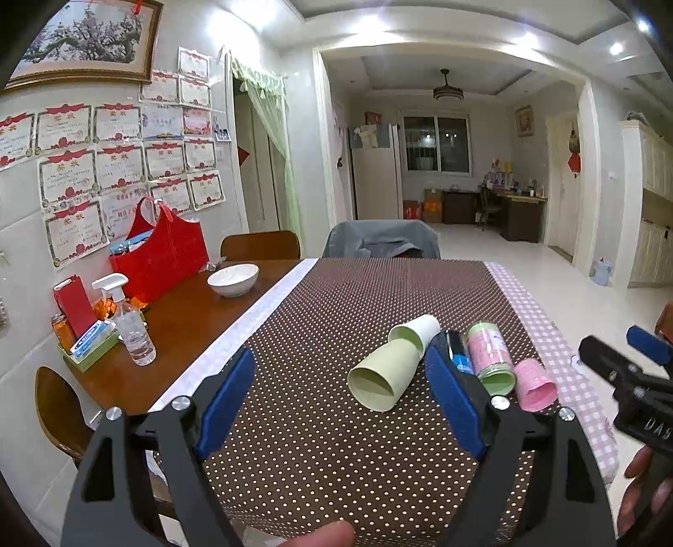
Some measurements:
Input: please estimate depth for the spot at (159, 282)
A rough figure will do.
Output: About 79 centimetres.
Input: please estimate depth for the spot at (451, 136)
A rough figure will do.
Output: About 417 centimetres.
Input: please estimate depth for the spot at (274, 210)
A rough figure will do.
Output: About 249 centimetres.
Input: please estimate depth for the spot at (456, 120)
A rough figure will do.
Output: About 399 centimetres.
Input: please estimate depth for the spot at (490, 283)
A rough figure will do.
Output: About 66 centimetres.
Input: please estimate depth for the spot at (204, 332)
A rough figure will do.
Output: About 57 centimetres.
